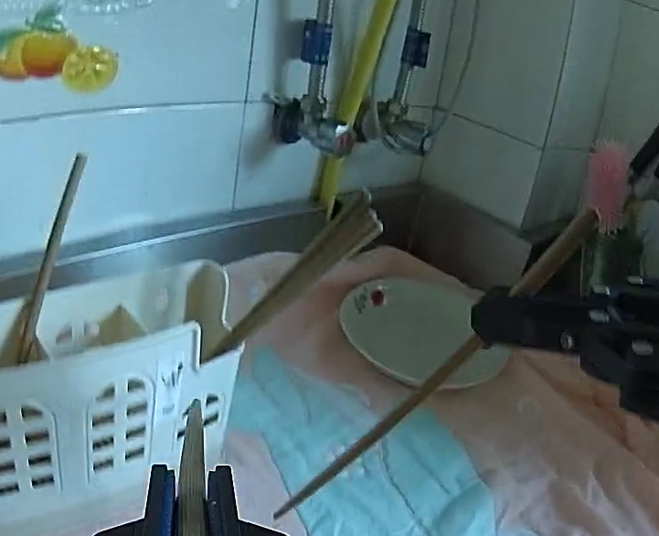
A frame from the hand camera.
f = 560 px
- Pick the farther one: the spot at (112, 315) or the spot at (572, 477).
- The spot at (572, 477).
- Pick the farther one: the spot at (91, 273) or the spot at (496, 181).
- The spot at (496, 181).
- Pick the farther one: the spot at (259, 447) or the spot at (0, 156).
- The spot at (259, 447).
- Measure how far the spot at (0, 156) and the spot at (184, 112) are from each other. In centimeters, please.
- 16.1 cm.
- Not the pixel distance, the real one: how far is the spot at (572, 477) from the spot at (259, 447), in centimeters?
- 29.2 cm.
